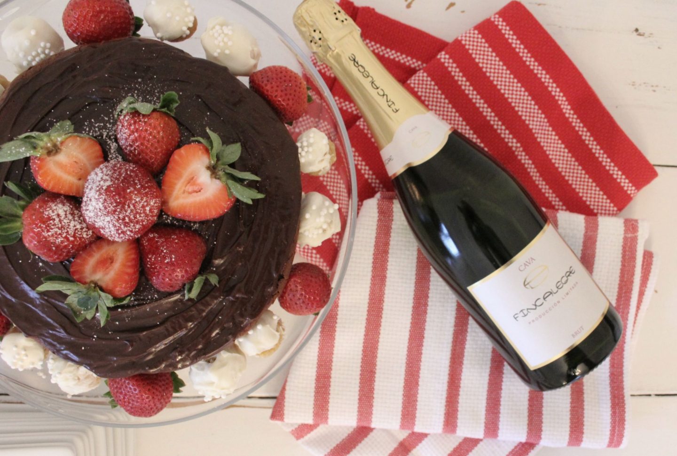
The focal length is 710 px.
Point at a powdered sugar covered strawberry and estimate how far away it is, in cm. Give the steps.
Location: (148, 131)
Endpoints: (148, 170), (149, 103)
Size in pixels = sqrt((149 - 148)^2 + (170 - 103)^2) = 67 px
True size ≈ 3.9 cm
Depth = focal length * true size / size in pixels = 710 * 3.9 / 67 = 41.3 cm
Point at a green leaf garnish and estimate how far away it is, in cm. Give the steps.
Location: (82, 297)
Endpoints: (43, 281), (126, 303)
Size in pixels = sqrt((126 - 43)^2 + (303 - 281)^2) = 86 px
True size ≈ 4.9 cm
Depth = focal length * true size / size in pixels = 710 * 4.9 / 86 = 40.5 cm
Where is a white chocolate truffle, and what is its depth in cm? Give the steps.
Location: (231, 46)
Endpoints: (207, 26), (256, 68)
Size in pixels = sqrt((256 - 207)^2 + (68 - 26)^2) = 65 px
True size ≈ 4.4 cm
Depth = focal length * true size / size in pixels = 710 * 4.4 / 65 = 48.1 cm
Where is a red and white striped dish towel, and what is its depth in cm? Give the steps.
Location: (447, 358)
Endpoints: (285, 386), (634, 326)
Size in pixels = sqrt((634 - 285)^2 + (386 - 326)^2) = 354 px
True size ≈ 28.6 cm
Depth = focal length * true size / size in pixels = 710 * 28.6 / 354 = 57.4 cm
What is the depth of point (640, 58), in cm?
59.9
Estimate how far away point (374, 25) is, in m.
0.571
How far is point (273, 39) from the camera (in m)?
0.525
